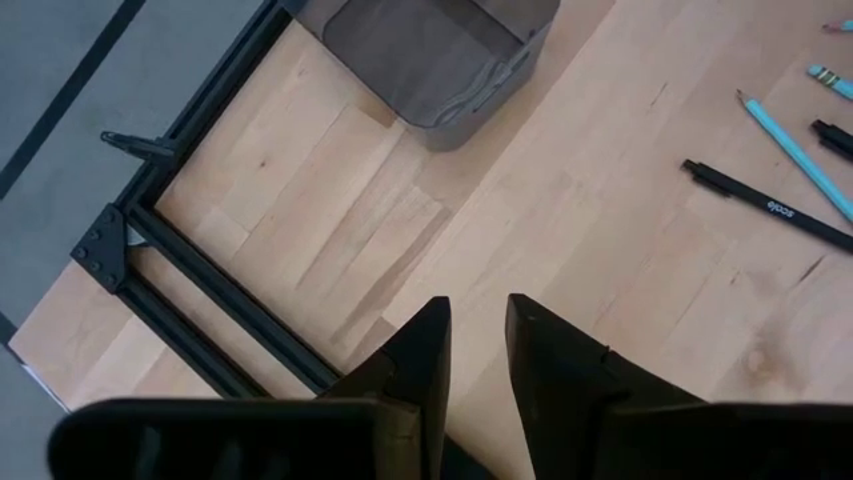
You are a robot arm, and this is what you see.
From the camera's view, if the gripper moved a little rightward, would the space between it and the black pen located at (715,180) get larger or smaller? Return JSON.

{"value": "smaller"}

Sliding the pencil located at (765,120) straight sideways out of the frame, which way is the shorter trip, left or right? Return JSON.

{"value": "right"}

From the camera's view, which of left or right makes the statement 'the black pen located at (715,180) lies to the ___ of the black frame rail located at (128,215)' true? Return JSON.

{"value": "right"}

